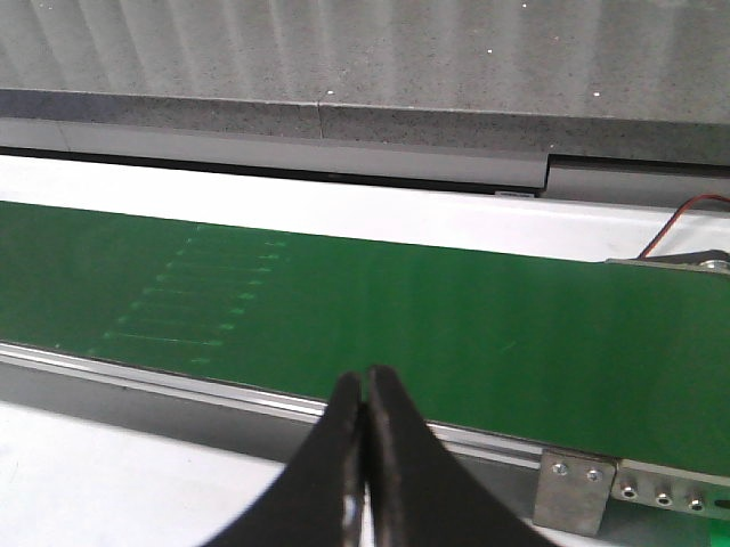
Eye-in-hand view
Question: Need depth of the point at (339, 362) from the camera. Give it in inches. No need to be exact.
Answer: 13 inches.

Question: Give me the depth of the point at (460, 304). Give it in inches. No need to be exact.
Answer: 14 inches.

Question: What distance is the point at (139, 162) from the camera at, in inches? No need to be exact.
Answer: 28 inches.

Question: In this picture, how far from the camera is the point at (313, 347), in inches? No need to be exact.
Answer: 13 inches.

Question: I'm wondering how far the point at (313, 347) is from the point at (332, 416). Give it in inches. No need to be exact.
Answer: 10 inches.

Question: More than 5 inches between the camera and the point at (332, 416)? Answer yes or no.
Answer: No.

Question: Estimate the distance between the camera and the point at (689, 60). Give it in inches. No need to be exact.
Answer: 22 inches.

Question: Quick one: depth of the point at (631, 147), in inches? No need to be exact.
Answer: 20 inches.

